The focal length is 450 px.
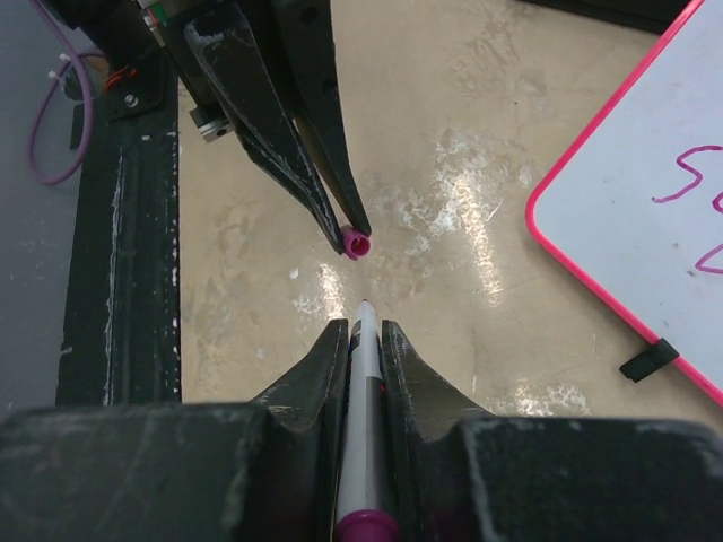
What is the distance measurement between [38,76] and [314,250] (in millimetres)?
469

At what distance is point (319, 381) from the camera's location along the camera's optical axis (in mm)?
91

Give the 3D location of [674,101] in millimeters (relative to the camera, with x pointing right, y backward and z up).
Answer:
(179, -257, 104)

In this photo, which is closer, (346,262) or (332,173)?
(332,173)

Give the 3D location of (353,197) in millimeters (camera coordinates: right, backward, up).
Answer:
(-9, -220, 40)

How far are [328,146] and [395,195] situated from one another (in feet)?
0.590

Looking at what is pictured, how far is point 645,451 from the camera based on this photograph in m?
0.034

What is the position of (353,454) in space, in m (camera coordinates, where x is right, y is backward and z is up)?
(-0.003, -0.084, -0.034)

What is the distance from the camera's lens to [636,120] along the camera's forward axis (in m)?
0.270

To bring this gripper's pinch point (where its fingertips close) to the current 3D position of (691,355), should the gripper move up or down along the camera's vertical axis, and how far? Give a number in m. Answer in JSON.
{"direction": "down", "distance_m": 0.027}

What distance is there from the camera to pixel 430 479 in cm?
5.5

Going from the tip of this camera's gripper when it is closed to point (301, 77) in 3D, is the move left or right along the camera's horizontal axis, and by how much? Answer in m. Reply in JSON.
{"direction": "left", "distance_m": 0.027}

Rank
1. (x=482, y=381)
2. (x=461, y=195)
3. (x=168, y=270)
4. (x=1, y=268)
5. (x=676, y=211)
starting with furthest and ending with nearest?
(x=1, y=268), (x=168, y=270), (x=461, y=195), (x=482, y=381), (x=676, y=211)

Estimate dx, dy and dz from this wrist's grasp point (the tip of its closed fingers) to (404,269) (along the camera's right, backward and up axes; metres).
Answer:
(0.029, -0.202, 0.025)

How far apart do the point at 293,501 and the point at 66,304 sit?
1.503 ft

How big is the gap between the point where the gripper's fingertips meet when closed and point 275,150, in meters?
0.097

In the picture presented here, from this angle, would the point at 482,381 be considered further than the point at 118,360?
No

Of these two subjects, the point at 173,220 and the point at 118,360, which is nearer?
the point at 118,360

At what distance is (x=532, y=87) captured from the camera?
0.386 metres

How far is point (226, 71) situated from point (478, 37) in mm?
337

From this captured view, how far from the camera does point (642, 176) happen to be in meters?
0.269

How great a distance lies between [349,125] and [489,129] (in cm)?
12.8

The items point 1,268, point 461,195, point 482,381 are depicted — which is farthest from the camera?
point 1,268

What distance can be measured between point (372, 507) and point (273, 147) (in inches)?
6.33

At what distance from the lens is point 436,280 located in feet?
1.121

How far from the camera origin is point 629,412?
0.917 ft

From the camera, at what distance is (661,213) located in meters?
0.264
